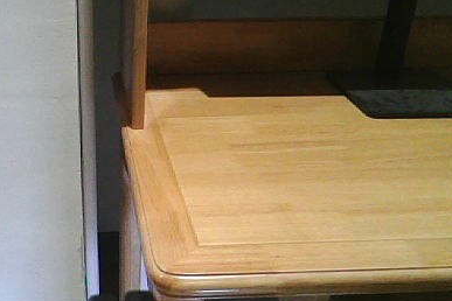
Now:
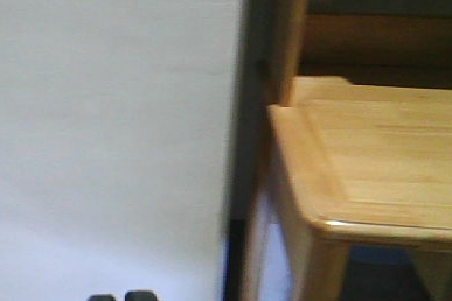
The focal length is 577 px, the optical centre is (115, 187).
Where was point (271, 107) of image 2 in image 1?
[124, 130]
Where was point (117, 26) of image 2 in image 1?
out of view
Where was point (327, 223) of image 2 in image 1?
[175, 278]
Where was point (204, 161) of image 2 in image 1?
[58, 193]
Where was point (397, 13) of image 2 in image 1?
[248, 19]
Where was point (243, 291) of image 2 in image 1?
out of view
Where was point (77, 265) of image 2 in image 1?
out of view
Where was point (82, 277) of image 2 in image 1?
out of view
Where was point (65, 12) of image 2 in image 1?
out of view
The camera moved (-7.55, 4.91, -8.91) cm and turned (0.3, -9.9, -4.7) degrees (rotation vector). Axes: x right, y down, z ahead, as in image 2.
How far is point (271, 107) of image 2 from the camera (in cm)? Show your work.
Match in image 1: (124, 130)
Lens distortion: small
With the camera's turn undone = (124, 130) rotated by (-0.3, 9.9, 4.7) degrees = (230, 137)
Parallax in x = 230 - 271 = -41 px
Pixels from centre = 230 - 115 = 115 px
Depth = (focal length * move right - pixels from centre * move ahead) / parallax = (577 * (-7.55) - 115 * (-8.91)) / (-41) = (-4356.35 - (-1024.65)) / (-41) = -3331.7 / (-41) = 81.3 cm
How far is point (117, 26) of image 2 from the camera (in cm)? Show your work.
Match in image 1: out of view, so can't triangulate
Depth ~ 77.0 cm
